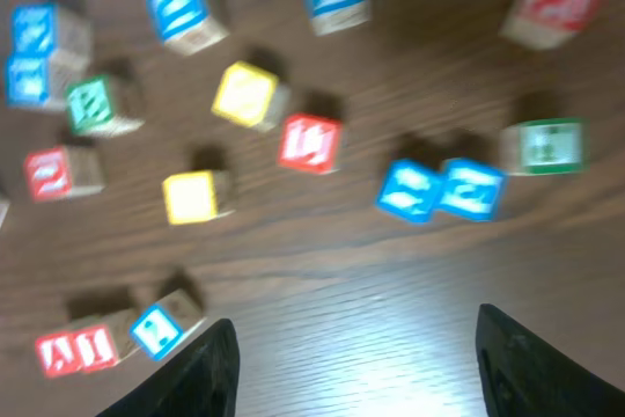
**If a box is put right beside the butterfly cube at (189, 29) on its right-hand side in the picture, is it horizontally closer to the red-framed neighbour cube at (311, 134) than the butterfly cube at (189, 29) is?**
yes

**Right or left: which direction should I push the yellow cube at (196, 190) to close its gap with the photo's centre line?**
right

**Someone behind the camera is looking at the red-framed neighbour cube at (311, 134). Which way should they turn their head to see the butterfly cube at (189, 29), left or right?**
left

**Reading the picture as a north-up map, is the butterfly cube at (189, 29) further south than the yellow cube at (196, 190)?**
no

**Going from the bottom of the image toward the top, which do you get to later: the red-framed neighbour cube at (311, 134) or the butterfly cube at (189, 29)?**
the butterfly cube

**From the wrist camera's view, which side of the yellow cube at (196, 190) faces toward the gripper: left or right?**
right

